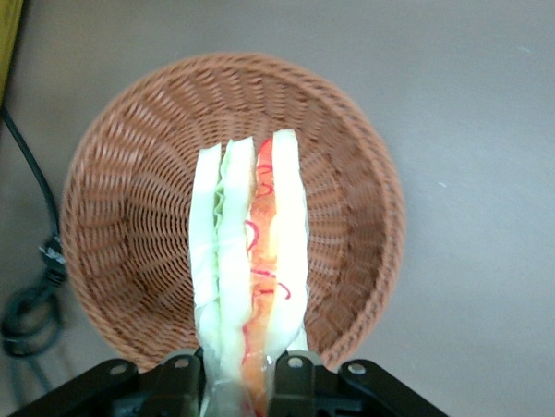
Where in the image do you see the basket, and how far from the camera (in cm)? It may not be in the frame, in which case answer "skip".

(136,214), 34.8 cm

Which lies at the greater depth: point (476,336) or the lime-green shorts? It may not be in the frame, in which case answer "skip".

skip

Is the sandwich less than 6 cm away from where the picture was taken? (Y/N)
It may not be in the frame, in which case answer "skip".

N.

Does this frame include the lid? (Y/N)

N.

